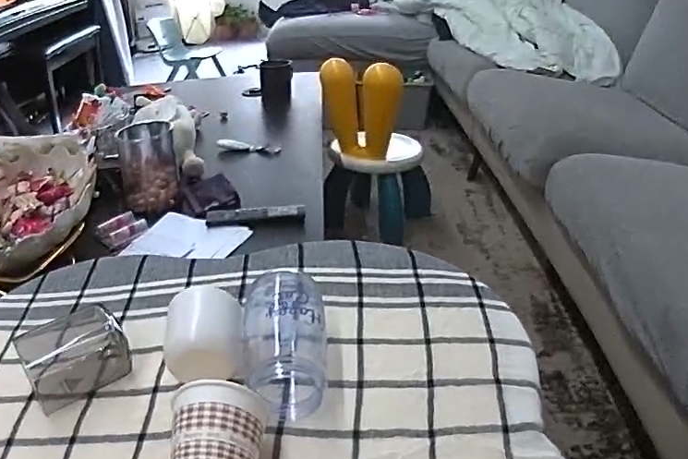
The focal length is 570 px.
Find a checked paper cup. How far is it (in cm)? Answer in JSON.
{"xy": [214, 416], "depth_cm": 36.6}
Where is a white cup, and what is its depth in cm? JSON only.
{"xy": [203, 320], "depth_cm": 45.5}
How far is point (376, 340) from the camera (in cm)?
52.0
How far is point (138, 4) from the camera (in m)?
3.921
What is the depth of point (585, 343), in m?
1.240
